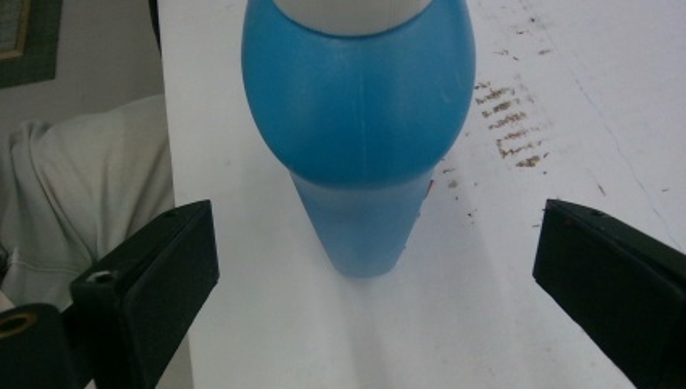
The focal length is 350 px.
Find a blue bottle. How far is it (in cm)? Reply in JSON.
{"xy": [358, 99], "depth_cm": 6.3}
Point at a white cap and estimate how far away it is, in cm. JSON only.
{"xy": [348, 18], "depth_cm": 5.5}
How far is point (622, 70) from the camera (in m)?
0.26
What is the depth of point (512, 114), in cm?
24.8
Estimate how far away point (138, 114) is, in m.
0.42
